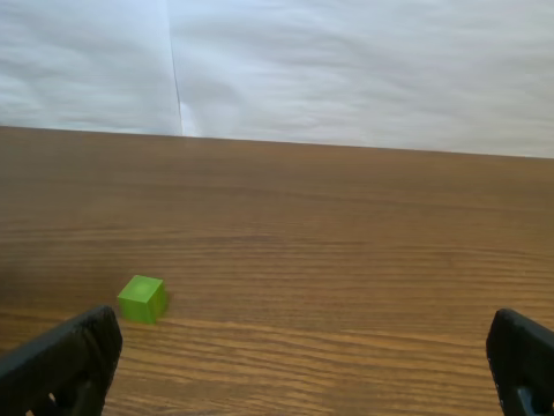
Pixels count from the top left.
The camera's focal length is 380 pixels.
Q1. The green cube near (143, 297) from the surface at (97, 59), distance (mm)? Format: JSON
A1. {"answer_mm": 456}

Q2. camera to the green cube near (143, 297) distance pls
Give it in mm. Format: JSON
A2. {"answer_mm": 306}

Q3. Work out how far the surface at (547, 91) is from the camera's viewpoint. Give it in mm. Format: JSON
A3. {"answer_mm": 536}

